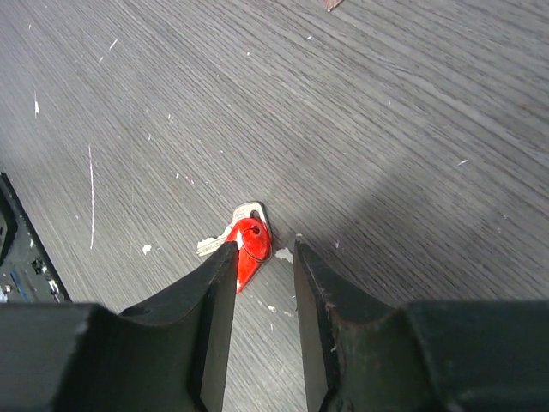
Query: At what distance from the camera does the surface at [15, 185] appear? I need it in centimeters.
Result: about 33.9 cm
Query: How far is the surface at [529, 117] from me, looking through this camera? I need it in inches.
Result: about 4.0 in
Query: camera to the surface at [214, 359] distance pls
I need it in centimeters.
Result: about 8.2 cm
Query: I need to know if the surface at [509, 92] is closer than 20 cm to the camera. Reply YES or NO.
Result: YES
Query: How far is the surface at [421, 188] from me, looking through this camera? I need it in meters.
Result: about 0.121 m
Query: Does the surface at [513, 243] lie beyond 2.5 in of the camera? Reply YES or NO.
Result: YES
